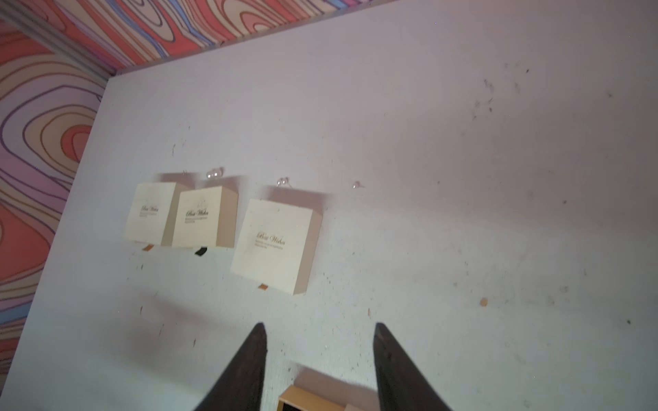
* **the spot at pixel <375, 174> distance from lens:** 29 centimeters
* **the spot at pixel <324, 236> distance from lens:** 29 centimeters
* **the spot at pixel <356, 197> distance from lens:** 29 centimeters
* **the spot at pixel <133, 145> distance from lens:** 49 centimeters
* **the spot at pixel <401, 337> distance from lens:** 24 centimeters
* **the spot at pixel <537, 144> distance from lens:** 24 centimeters
